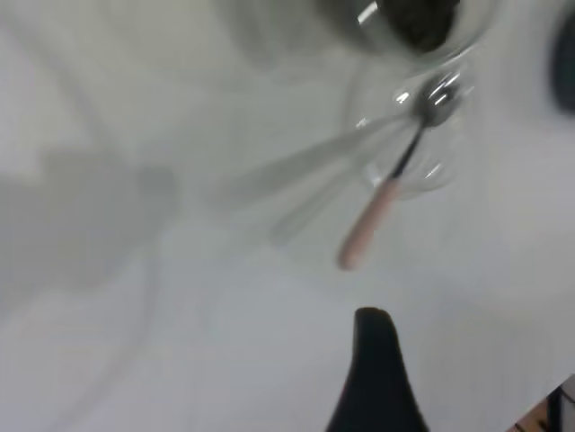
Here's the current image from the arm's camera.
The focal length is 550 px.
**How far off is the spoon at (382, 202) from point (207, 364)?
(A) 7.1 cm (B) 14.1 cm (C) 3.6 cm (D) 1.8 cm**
(B) 14.1 cm

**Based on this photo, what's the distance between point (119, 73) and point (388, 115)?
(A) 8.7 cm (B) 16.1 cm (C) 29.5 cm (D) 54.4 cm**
(B) 16.1 cm

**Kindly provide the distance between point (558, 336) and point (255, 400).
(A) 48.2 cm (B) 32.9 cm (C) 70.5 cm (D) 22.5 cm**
(B) 32.9 cm

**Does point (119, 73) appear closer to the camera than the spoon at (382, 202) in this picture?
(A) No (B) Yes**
(B) Yes

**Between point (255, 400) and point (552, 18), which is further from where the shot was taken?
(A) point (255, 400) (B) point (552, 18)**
(B) point (552, 18)

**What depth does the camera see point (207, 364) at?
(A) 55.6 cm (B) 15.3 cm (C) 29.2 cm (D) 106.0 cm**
(C) 29.2 cm

